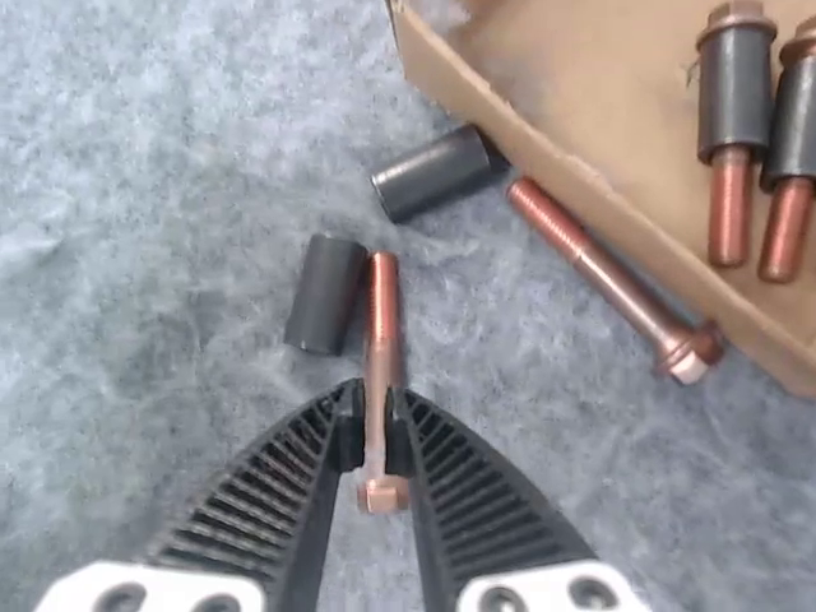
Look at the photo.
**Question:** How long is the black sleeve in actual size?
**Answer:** 3.7 centimeters

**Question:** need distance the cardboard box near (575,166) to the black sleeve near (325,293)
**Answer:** 8.1 centimeters

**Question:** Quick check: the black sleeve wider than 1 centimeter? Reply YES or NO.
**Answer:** YES

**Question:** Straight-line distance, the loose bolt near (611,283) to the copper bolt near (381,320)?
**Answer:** 6.8 centimeters

